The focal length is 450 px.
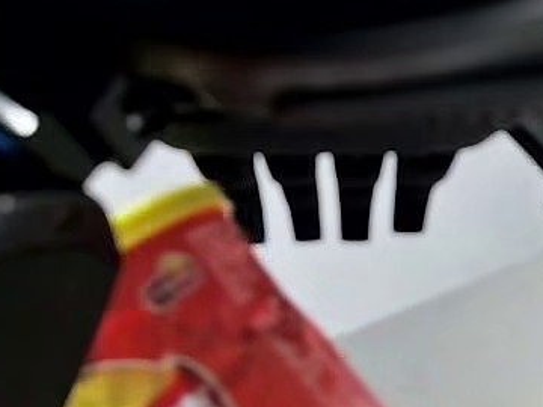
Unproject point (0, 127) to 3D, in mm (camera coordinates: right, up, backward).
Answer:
(-32, 9, -62)

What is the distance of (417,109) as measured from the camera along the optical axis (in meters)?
0.064

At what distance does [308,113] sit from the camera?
0.068 m

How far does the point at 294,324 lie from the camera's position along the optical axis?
114 millimetres

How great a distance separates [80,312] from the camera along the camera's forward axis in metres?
0.070

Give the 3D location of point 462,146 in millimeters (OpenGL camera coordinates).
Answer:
(33, 10, -77)

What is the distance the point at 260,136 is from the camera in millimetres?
78

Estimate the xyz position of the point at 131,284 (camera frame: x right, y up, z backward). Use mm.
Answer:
(-32, -19, -110)

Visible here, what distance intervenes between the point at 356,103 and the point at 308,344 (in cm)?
7.1

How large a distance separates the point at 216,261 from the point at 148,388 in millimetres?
33

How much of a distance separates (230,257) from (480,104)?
2.85 inches

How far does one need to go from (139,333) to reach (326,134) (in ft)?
0.216

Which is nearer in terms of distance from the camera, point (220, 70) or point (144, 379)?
point (220, 70)

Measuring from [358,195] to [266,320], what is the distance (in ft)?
0.134

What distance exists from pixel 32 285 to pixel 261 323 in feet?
0.194

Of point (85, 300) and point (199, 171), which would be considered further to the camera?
point (199, 171)

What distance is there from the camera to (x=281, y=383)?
10.2 centimetres

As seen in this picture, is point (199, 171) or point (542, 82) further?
point (199, 171)

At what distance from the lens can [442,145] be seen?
0.077m

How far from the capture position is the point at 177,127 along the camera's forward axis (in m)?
0.076

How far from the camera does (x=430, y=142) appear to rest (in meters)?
0.076
